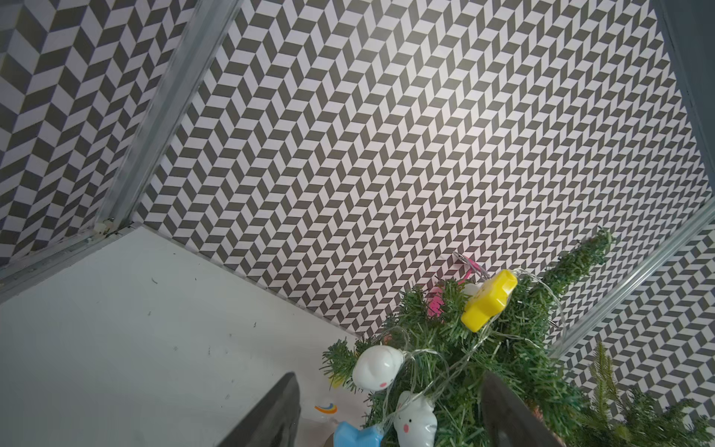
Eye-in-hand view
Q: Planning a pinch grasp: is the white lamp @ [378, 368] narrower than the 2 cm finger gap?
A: No
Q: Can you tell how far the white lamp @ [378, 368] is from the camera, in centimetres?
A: 19.0 cm
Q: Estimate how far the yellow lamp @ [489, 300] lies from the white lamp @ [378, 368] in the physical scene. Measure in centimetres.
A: 10.1 cm
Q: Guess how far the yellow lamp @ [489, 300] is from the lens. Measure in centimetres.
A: 20.1 cm
